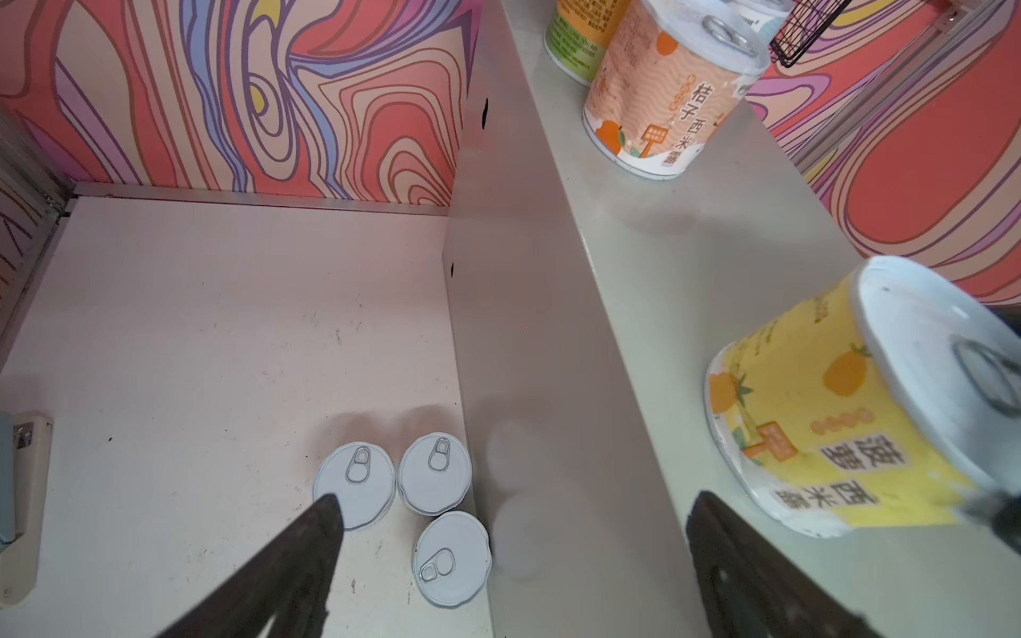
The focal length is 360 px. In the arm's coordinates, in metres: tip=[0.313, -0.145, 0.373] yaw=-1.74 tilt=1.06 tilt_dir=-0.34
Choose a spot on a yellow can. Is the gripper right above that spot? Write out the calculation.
Yellow can: at (863, 402)
Spot straight below the gripper: (418, 550)
Error right in the image ≈ 0.093 m
Error up in the image ≈ 0.026 m
Image right, in the arm's axes = (cos(yaw), sin(yaw)) = (cos(-1.74), sin(-1.74)) = (-0.168, -0.986)
Image up, in the arm's axes = (-sin(yaw), cos(yaw)) = (0.986, -0.168)
Move = error right × image right + error up × image up = 0.093 × (-0.168, -0.986) + 0.026 × (0.986, -0.168) = (0.010, -0.096) m
New position = tip + move = (0.313, -0.145) + (0.010, -0.096) = (0.323, -0.241) m
Distance to move = √(0.010² + (-0.096)²) = 0.097 m
Lined up (within 0.02 m)? 0.097 ≥ 0.02, so no
